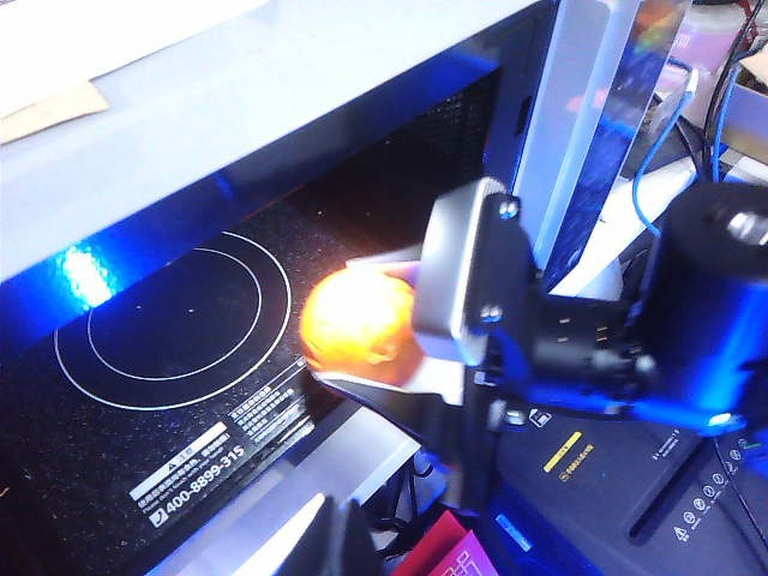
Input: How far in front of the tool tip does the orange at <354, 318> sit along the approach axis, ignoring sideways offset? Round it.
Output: About 17 centimeters.
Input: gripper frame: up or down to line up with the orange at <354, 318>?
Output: Down.
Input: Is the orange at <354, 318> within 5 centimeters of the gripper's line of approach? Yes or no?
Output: No
